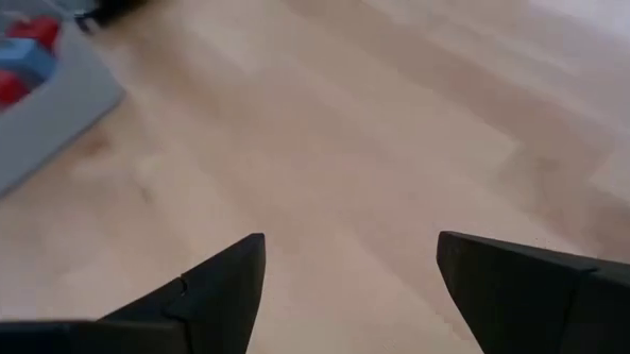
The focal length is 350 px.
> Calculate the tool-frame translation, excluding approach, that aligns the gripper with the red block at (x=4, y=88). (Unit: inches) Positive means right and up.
-12.2, 1.3
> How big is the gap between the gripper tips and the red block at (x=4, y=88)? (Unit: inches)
15.4
